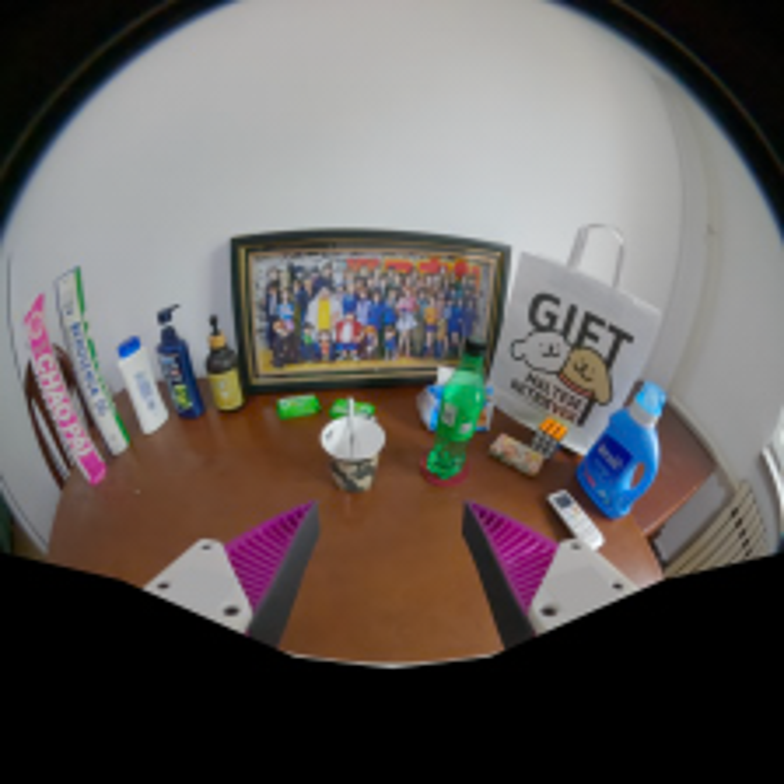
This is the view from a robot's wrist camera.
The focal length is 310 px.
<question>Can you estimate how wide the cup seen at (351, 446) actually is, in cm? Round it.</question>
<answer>7 centimetres</answer>
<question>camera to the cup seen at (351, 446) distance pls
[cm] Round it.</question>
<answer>48 centimetres</answer>
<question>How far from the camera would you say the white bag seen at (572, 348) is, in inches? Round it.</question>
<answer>20 inches</answer>
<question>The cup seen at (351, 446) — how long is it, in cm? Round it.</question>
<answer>12 centimetres</answer>
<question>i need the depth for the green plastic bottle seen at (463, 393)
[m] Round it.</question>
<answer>0.40 metres</answer>
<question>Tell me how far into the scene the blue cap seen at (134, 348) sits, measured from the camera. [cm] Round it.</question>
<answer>43 centimetres</answer>
